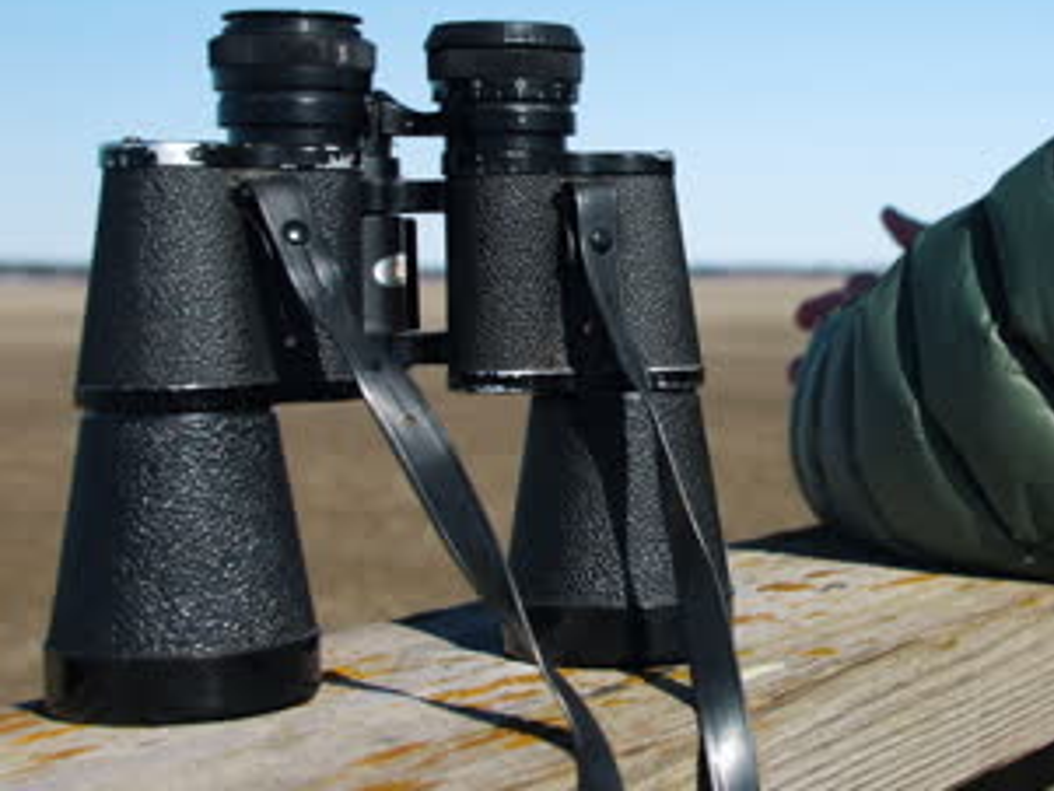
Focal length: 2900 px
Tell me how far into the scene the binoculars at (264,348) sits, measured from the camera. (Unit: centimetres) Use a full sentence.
The distance from the camera to the binoculars at (264,348) is 73.8 cm.
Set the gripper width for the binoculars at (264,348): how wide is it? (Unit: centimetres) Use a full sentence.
The physical width of the binoculars at (264,348) comes out to 17.8 cm.
